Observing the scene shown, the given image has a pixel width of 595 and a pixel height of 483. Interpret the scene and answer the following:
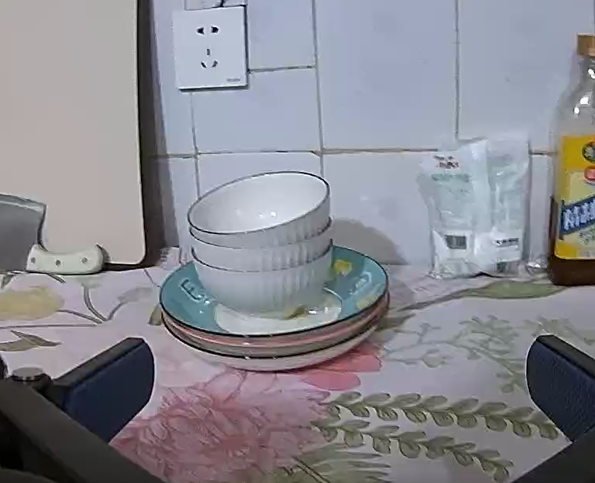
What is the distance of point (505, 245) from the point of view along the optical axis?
0.58 meters

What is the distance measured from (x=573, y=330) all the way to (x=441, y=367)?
13.9 cm

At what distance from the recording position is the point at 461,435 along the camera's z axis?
1.194 feet

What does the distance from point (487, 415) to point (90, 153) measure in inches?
20.48

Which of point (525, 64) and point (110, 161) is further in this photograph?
point (110, 161)

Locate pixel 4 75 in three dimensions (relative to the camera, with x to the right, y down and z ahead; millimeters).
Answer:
(-384, -210, 664)

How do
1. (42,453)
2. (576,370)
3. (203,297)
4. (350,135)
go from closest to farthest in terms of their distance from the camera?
(42,453), (576,370), (203,297), (350,135)

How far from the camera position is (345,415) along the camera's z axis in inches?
15.69

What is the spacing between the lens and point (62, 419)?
0.260 feet

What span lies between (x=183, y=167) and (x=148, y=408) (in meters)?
0.34

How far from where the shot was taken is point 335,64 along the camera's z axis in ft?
1.98

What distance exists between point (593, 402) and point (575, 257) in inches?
19.86

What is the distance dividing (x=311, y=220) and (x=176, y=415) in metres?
0.18

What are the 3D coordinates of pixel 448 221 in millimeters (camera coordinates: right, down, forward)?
(155, -20, 584)

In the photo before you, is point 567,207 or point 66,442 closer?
point 66,442

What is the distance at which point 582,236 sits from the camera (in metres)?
0.54

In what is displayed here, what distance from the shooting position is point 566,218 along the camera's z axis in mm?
540

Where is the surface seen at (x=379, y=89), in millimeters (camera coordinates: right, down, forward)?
(87, -163, 602)

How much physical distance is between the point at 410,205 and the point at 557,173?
16.6cm

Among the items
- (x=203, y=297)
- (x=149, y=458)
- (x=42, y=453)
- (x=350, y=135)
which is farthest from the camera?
(x=350, y=135)

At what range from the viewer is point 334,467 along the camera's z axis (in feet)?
1.14

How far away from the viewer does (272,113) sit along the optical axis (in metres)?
0.64

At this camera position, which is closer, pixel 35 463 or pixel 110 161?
pixel 35 463
